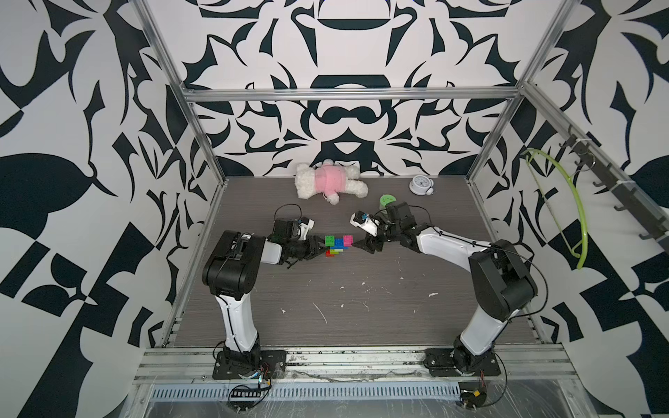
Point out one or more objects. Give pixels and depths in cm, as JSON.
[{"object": "white teddy bear pink shirt", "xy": [330, 179], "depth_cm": 109.5}, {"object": "white alarm clock", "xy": [421, 184], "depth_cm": 116.0}]
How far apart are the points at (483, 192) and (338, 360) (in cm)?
94.1
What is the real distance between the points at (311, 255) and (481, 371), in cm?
59.3
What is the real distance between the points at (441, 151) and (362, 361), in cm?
90.0
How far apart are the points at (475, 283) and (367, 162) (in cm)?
79.9
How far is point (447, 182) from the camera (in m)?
1.221
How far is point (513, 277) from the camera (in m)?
0.508
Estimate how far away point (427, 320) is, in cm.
84.0
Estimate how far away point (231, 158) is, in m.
1.190
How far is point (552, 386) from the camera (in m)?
0.726
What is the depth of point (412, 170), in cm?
125.2
